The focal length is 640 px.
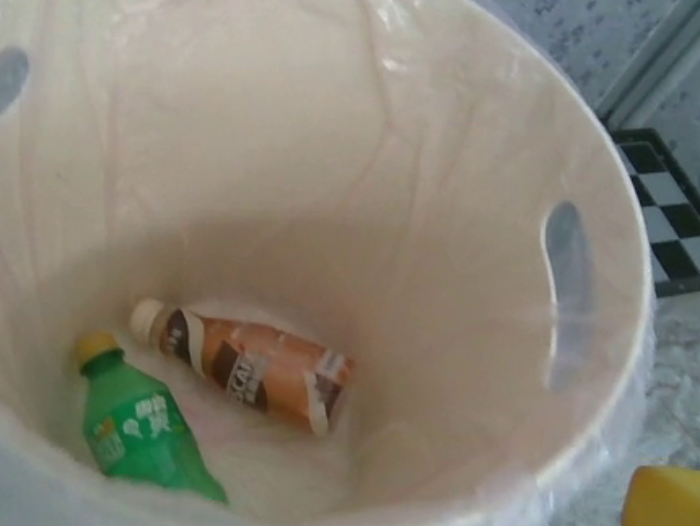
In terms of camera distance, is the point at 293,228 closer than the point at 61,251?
No

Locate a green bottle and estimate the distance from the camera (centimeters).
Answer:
(144, 437), 38.4 centimeters

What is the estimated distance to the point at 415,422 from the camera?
38.1 cm

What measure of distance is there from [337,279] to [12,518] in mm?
324

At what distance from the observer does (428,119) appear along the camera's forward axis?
13.19 inches

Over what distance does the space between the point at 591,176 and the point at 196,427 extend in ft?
1.02

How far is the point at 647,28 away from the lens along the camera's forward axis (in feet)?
2.30

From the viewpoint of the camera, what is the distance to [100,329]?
0.43 m

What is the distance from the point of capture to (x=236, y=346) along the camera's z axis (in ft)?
1.42

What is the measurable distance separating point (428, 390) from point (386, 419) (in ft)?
0.22

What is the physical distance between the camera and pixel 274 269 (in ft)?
1.56

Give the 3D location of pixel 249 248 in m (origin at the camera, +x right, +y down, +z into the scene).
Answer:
(-0.073, -0.011, 0.460)

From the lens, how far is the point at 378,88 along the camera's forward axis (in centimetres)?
33.7

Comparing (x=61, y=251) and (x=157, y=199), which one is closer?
(x=61, y=251)

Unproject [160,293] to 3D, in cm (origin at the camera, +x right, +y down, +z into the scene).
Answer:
(-14.2, 2.3, 46.9)

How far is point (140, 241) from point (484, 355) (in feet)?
0.76

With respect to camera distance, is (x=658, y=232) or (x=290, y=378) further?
(x=658, y=232)

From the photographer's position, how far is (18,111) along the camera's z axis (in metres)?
0.26

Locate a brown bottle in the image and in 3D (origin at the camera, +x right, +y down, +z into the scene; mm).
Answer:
(251, 363), at (-67, 69, 431)
